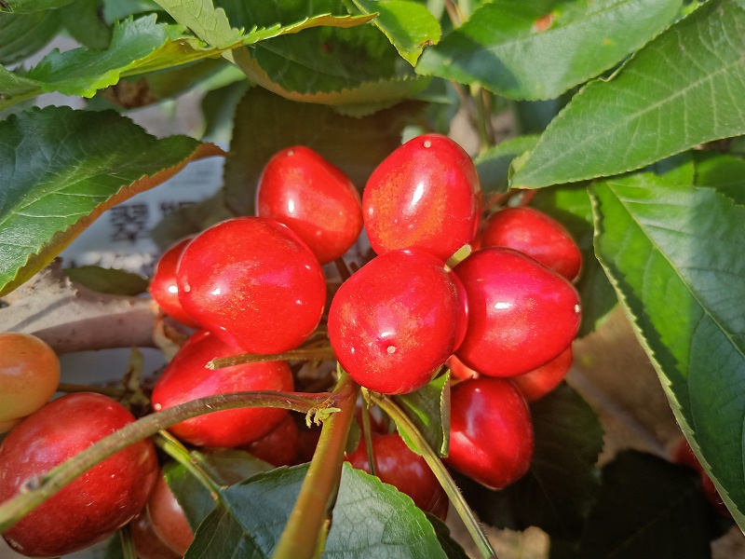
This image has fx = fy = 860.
Find the true width of the ripe red cherry near (x=252, y=284).
It measures about 24mm.
Quick one: depth of the green leaf near (x=548, y=471)?
Close to 169mm.
The ripe red cherry near (x=252, y=284) is how far from the camera?
It's roughly 133mm from the lens.
How far into the scene is the cherry stem near (x=274, y=357), counting from the camera?
Approximately 139mm.
